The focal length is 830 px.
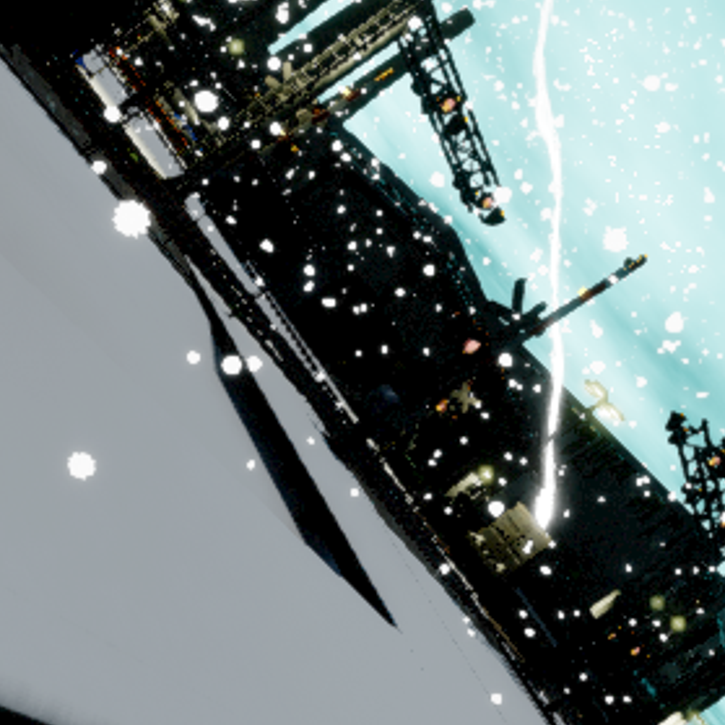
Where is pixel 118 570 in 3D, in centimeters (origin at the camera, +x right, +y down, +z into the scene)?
(-96, 81, 323)

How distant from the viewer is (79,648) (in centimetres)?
246

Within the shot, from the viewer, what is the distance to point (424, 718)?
7194 mm

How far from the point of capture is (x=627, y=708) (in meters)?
56.7

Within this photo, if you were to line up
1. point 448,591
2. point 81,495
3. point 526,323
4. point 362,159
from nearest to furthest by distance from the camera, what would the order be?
point 81,495
point 526,323
point 448,591
point 362,159

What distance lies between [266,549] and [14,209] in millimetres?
4088

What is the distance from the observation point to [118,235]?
10.6 m

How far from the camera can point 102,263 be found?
31.3 feet

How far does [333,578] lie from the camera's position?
7497mm

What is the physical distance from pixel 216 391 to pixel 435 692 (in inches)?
193

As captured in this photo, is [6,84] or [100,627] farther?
[6,84]

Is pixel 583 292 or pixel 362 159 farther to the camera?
pixel 362 159

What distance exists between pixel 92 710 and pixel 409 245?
157ft

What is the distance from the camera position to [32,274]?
665cm

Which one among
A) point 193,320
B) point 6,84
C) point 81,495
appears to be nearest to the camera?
point 81,495

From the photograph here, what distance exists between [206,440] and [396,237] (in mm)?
42518

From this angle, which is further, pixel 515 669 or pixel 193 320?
pixel 515 669

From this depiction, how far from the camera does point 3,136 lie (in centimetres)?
903

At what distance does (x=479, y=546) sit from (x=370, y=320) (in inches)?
644

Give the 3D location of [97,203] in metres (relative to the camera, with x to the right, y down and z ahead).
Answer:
(-3.45, -2.06, 10.45)

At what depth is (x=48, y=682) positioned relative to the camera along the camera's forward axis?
222 centimetres

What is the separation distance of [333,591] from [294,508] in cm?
417

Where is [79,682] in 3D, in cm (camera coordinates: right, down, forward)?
(-82, 92, 238)
